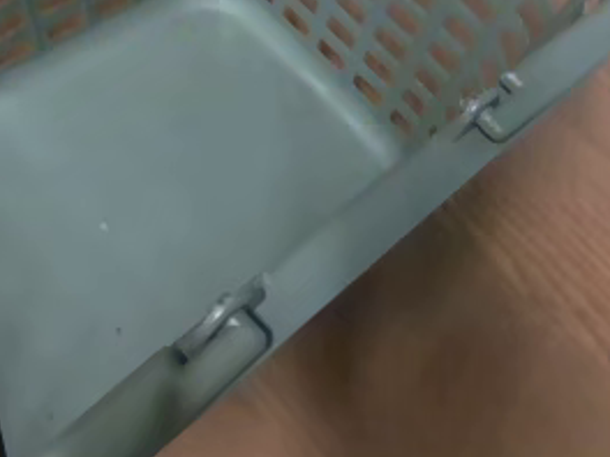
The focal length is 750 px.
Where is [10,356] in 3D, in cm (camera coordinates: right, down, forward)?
(-15.3, 6.6, 40.9)

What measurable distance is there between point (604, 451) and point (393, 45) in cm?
28.3

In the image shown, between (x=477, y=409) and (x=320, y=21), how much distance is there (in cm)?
26.6

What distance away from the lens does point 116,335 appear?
421 mm

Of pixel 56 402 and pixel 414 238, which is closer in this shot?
pixel 56 402

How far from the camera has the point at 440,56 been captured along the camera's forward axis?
42.0 cm

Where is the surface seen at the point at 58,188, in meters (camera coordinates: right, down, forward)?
(-0.143, -0.024, 0.450)

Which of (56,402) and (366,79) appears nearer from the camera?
(56,402)

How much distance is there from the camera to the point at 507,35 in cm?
36.9

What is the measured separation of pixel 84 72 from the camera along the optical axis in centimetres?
48.1

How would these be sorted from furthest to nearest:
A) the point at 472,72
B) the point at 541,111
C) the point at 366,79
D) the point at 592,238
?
the point at 592,238 → the point at 366,79 → the point at 472,72 → the point at 541,111

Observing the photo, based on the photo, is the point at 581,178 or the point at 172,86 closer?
the point at 172,86

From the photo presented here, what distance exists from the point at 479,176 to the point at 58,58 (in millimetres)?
294

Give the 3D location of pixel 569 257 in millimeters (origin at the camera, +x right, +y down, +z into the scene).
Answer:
(186, 20, 517)

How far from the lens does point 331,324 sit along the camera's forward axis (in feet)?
1.539

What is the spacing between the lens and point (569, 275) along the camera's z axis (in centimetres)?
51.1

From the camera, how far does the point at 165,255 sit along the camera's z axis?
444mm

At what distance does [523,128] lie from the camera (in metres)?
0.216

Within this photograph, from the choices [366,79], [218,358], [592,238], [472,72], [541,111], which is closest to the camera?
[218,358]

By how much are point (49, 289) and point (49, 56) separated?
151 mm

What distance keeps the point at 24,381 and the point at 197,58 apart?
0.227 meters

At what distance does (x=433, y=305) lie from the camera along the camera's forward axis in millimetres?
486

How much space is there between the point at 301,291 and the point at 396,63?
11.75 inches
